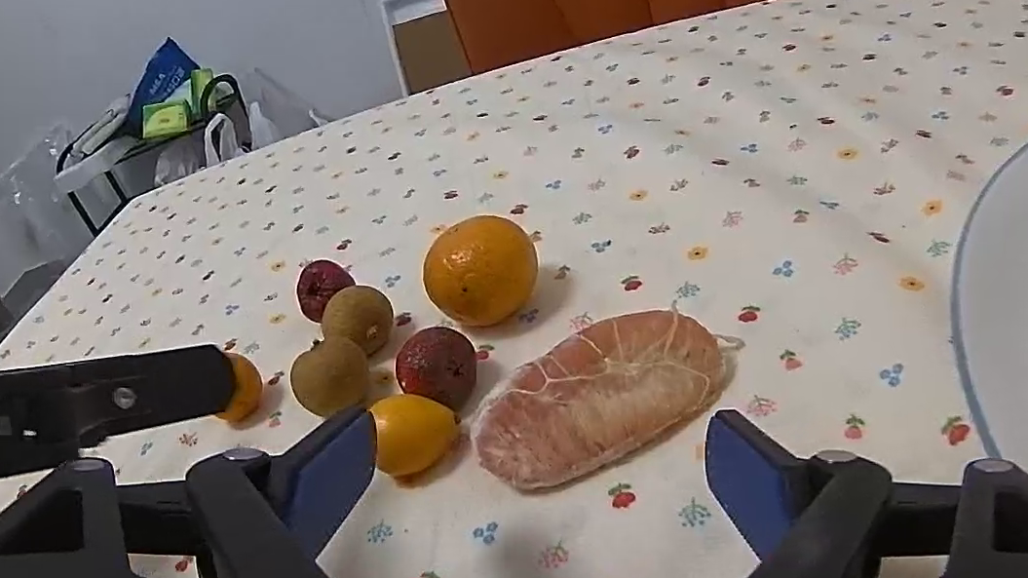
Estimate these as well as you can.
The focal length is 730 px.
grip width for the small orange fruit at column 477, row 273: 1.6 inches
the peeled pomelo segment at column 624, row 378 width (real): 1.4 inches
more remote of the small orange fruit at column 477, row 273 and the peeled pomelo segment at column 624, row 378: the small orange fruit
